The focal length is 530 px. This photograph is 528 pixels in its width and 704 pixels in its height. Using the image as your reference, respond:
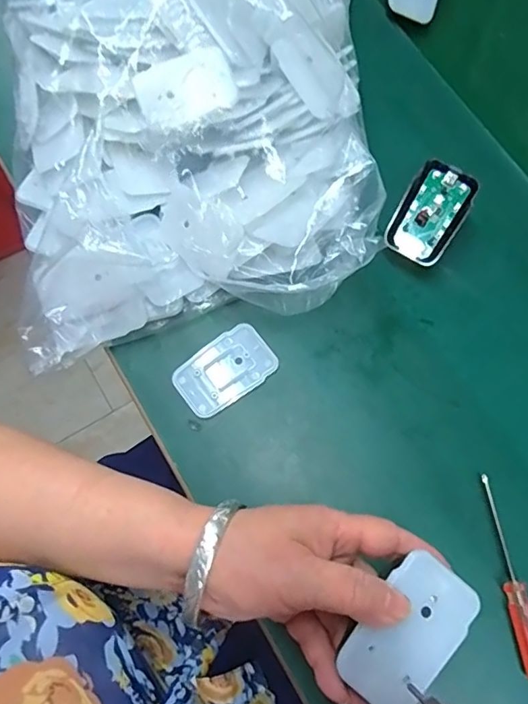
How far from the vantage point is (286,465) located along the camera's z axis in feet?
1.166

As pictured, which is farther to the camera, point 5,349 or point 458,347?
point 5,349

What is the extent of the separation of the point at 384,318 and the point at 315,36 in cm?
21.6

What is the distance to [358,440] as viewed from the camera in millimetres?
361

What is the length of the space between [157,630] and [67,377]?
0.883 metres

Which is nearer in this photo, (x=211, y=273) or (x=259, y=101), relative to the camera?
(x=211, y=273)

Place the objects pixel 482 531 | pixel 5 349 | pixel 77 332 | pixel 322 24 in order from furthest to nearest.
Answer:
pixel 5 349 → pixel 322 24 → pixel 77 332 → pixel 482 531

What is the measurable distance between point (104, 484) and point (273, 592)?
10.8 cm

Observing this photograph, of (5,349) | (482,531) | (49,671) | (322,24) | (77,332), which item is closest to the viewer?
(49,671)

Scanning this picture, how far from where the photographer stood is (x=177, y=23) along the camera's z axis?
0.386m

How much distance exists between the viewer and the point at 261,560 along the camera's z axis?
0.766 ft

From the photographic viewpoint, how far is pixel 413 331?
382mm

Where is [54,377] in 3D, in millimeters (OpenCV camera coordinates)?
(-445, 59, 1139)

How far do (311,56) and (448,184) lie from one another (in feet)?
0.463

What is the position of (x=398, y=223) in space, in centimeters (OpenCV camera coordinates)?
(9.9, -9.3, 39.0)

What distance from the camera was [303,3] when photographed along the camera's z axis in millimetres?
401

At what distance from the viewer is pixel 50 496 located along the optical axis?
270 mm

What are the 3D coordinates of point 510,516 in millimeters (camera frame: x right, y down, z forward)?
(169, 113, 343)

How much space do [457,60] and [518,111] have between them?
0.607 ft

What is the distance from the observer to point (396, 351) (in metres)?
0.380

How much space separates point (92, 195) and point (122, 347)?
0.104 metres

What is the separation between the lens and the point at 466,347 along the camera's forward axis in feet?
1.224
